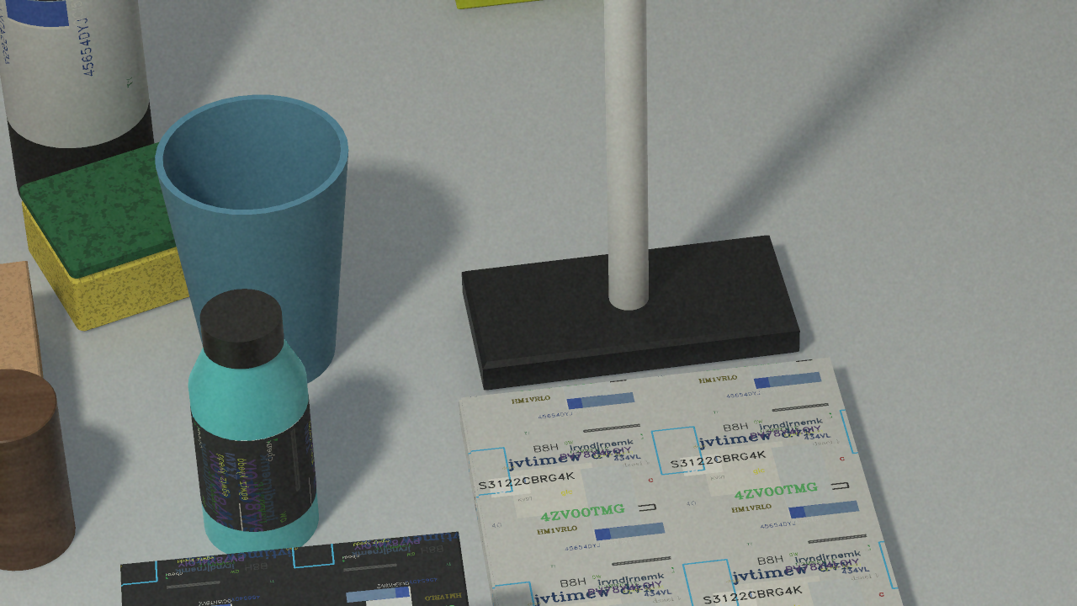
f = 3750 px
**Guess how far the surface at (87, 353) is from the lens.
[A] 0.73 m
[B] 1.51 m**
B

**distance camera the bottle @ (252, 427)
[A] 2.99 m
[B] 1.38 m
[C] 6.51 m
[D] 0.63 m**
B

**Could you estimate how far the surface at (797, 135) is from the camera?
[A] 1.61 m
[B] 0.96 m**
A

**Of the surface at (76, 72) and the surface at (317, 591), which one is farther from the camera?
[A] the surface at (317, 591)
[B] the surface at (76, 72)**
B

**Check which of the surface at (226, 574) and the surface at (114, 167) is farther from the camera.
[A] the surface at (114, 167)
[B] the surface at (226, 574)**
A

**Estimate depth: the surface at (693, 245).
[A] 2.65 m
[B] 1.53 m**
B

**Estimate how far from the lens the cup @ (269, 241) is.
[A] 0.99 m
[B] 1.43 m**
B

